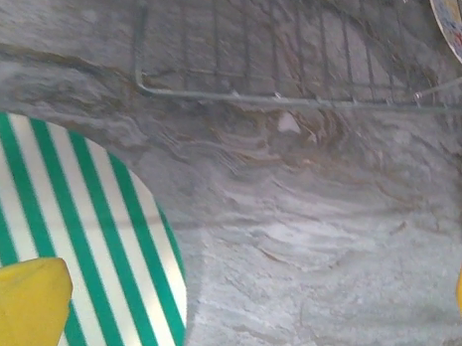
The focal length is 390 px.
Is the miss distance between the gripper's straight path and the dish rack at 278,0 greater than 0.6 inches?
Yes

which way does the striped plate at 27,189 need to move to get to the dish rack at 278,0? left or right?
Right

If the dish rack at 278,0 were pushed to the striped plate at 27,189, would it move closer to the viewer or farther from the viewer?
Closer

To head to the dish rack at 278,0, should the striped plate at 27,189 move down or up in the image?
Up

